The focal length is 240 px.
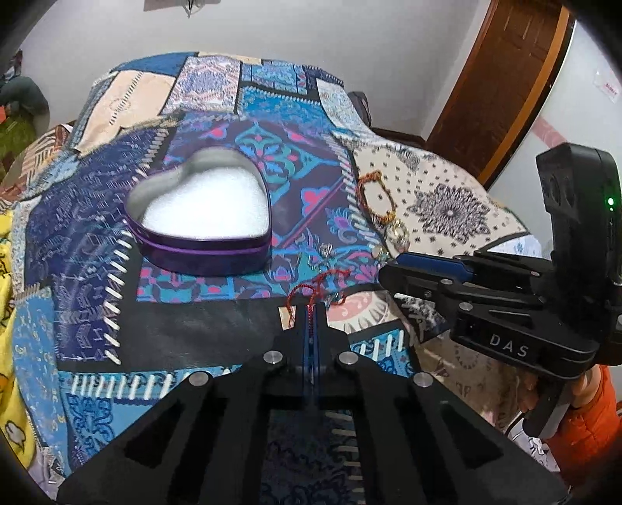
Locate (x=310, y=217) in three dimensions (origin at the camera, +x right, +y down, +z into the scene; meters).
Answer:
(-0.001, -0.028, 0.204)

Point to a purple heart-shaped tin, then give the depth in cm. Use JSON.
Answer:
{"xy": [202, 253], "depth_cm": 12.3}

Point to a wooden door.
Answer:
(501, 85)

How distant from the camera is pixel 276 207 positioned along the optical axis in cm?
19.5

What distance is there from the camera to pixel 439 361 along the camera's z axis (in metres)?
0.14

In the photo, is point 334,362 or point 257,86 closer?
point 334,362

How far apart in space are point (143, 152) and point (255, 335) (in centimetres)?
20.6

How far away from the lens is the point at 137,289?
0.12 meters

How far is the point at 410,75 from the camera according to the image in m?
1.37

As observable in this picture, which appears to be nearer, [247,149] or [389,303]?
[389,303]

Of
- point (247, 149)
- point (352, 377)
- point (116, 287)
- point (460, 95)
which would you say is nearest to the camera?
point (352, 377)

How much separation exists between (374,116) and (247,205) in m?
1.91

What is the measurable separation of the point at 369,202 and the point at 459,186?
139mm

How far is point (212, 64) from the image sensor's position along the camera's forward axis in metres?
0.47

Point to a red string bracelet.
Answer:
[311,302]

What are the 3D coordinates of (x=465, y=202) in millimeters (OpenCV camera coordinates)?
(190, -60, 247)

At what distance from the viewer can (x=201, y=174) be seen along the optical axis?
0.527ft

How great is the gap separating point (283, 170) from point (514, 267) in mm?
211

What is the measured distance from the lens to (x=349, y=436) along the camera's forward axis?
3.65 inches

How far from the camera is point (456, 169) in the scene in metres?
0.31
